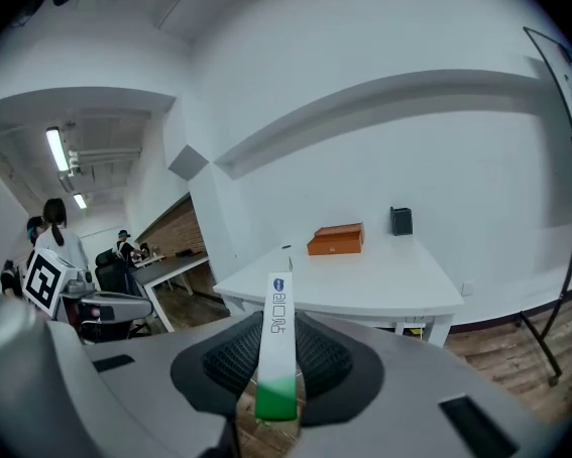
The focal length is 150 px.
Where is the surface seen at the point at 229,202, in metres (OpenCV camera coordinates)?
(-0.384, -0.185, 0.994)

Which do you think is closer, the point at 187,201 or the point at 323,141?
the point at 323,141

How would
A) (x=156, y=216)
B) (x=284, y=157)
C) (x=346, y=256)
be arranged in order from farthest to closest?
(x=156, y=216) → (x=284, y=157) → (x=346, y=256)

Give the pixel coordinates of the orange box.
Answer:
[336, 240]

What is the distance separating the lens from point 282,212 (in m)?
0.94

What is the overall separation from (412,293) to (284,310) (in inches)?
12.75

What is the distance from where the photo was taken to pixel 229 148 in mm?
825

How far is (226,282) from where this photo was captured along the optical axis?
21.75 inches

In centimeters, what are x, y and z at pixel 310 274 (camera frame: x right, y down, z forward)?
(8.0, 15.0, 48.3)

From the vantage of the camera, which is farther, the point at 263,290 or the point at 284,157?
the point at 284,157

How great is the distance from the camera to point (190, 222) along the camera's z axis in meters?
1.50

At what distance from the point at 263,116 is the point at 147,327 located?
7.973 feet

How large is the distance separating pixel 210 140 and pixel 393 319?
48.87 inches

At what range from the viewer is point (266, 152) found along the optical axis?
0.87 m

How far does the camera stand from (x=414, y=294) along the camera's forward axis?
0.844ft

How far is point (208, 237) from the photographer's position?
1093 millimetres

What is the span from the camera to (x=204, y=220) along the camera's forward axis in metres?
1.07

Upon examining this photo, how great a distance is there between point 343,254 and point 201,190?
1.02m
